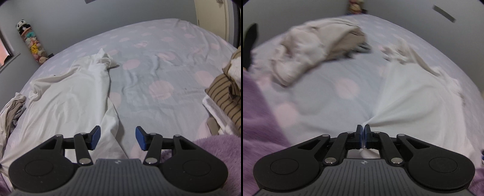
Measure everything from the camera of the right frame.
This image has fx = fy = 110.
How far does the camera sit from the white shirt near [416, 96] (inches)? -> 14.5
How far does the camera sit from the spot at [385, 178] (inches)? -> 1.8
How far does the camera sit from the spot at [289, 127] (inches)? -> 8.2
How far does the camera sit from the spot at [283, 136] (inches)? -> 7.5
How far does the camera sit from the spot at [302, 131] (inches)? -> 8.4
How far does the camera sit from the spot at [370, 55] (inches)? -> 17.8
